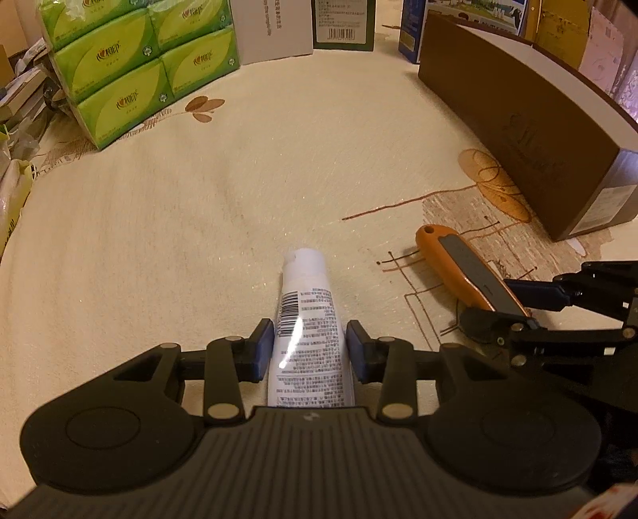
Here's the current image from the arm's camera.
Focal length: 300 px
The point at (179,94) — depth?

Approximately 365mm.

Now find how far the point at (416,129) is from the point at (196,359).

roughly 321mm

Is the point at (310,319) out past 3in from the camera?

Yes

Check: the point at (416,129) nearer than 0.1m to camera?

No

